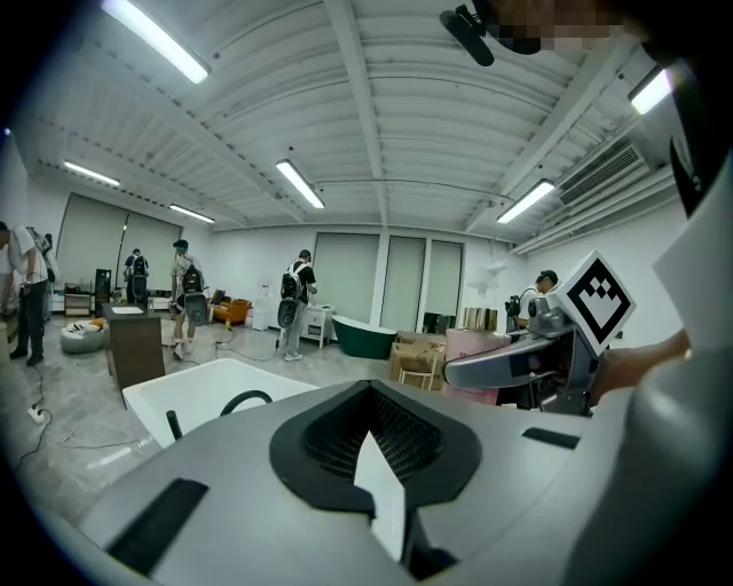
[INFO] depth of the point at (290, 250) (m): 4.02
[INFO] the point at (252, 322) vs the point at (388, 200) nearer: point at (388, 200)
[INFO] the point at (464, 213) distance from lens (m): 2.92
